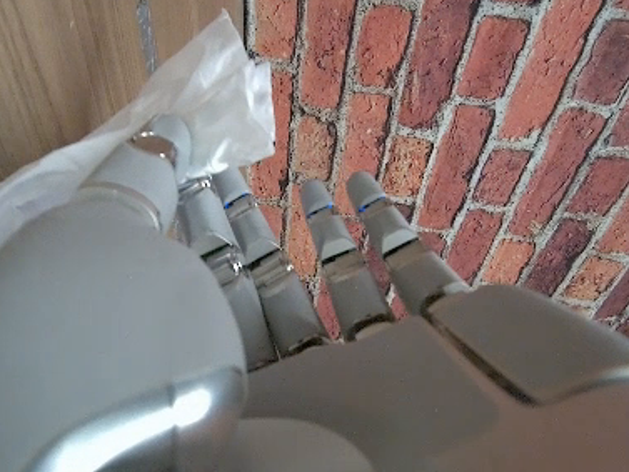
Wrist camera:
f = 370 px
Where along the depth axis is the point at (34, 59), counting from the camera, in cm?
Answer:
15.6 cm
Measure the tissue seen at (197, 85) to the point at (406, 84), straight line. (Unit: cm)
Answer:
43.3 cm
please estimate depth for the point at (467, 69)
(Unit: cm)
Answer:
50.6 cm
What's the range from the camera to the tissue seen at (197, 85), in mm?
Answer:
138 mm
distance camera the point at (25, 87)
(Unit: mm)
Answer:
153 mm
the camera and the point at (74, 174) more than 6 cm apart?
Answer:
yep
